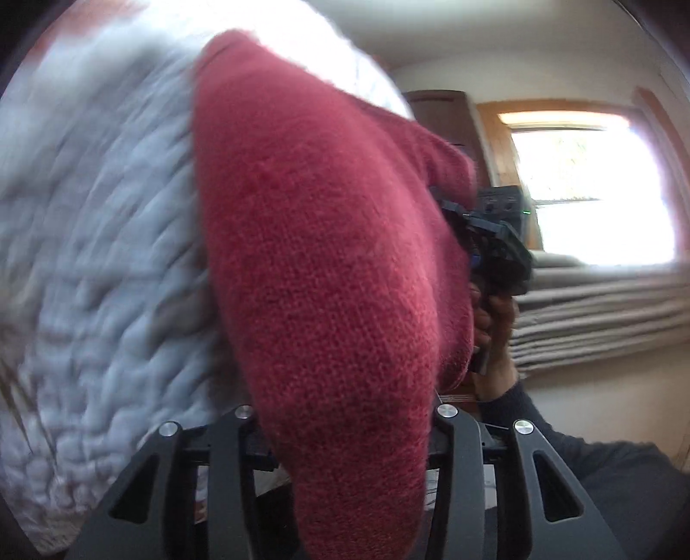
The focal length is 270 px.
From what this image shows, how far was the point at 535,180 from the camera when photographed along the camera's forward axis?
116.7 cm

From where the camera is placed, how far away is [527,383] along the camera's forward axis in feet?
3.327

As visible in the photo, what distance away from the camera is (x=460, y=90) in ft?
4.140

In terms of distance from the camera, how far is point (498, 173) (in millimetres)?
1171

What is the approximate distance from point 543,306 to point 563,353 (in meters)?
0.245

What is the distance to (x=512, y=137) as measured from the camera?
3.983 feet

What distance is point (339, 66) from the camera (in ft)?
2.285

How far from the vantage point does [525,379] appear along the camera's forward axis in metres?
1.024

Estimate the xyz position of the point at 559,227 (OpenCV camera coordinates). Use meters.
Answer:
(1.205, -0.372, 1.097)

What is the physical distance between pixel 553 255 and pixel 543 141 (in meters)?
0.882

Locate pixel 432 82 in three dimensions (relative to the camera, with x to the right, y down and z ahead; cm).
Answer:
(61.9, -149.7, 136.5)

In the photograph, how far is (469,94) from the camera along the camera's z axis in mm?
1233

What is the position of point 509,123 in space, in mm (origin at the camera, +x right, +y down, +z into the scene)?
(1035, -1071, 1175)

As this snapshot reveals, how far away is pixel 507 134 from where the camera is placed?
44.47 inches

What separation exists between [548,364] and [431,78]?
6.384ft

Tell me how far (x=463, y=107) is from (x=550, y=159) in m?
0.637

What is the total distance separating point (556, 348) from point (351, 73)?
1444 mm
